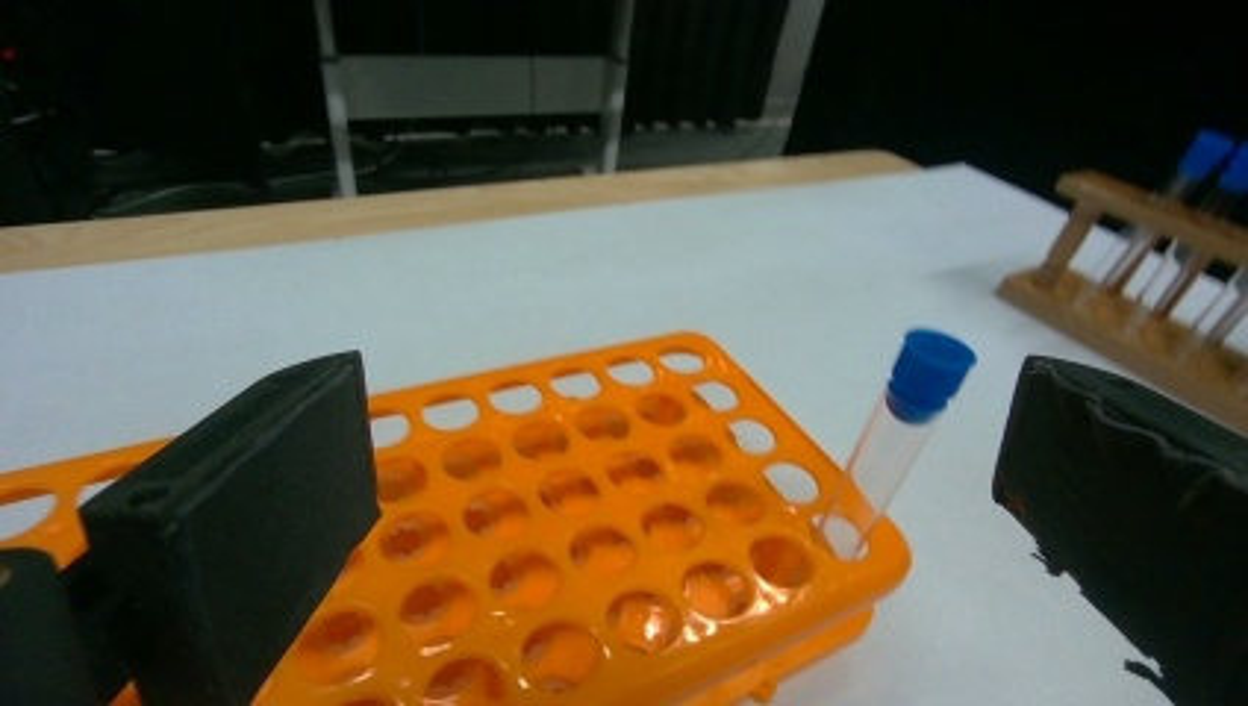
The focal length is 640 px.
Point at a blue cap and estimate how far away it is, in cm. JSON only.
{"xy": [934, 363], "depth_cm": 14.5}
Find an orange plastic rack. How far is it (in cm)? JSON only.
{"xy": [596, 566], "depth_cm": 17.5}
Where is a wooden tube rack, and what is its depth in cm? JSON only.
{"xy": [1202, 375], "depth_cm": 35.6}
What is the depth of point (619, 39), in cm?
169.6
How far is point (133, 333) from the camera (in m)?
0.292
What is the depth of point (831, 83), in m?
1.464
